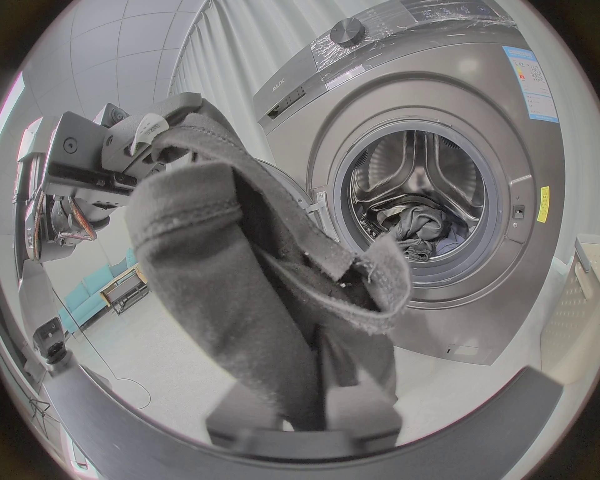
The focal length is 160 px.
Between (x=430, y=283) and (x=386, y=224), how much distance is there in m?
0.249

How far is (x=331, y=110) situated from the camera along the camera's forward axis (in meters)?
0.251

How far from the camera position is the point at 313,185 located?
37.9cm

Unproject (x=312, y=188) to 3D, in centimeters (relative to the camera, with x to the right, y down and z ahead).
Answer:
(2.9, -12.4, 38.6)

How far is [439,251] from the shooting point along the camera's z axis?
34.7 centimetres

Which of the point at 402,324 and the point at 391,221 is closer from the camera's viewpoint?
the point at 402,324

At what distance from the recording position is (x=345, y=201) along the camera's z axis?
0.368 m

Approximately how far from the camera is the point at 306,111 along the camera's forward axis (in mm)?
280

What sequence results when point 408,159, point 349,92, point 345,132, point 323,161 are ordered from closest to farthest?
point 349,92 < point 345,132 < point 323,161 < point 408,159

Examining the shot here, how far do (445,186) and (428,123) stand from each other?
32.9 centimetres

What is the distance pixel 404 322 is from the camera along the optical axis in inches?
14.45

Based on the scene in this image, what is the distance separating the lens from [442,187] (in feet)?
1.262

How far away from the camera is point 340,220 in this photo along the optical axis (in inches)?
14.70

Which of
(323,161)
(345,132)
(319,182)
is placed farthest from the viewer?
(319,182)

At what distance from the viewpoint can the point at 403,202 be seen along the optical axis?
0.503 m

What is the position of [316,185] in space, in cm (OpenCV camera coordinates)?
(3.8, -12.8, 37.6)

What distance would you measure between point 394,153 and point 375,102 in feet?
1.020

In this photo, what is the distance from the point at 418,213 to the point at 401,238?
0.273ft

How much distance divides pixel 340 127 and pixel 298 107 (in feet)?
0.342

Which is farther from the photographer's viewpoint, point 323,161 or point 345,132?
point 323,161

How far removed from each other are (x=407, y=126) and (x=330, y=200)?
219 millimetres

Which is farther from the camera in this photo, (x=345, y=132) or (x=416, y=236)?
(x=416, y=236)

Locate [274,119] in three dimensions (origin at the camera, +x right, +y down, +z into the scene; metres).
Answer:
(-0.065, -0.294, 0.339)
